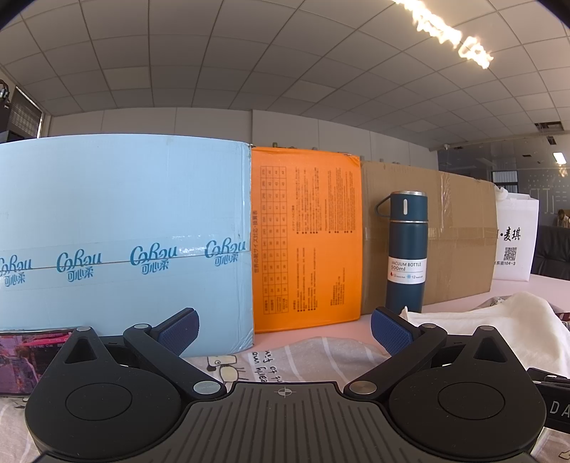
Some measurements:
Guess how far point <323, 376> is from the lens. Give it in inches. 10.7in from the camera.
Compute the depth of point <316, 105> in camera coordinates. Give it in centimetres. 361.6cm, roughly.
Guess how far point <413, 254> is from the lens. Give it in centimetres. Around 37.1cm.
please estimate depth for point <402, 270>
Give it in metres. It's 0.377m away.
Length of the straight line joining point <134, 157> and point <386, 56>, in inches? It's about 114.9in.
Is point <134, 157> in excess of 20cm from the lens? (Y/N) Y
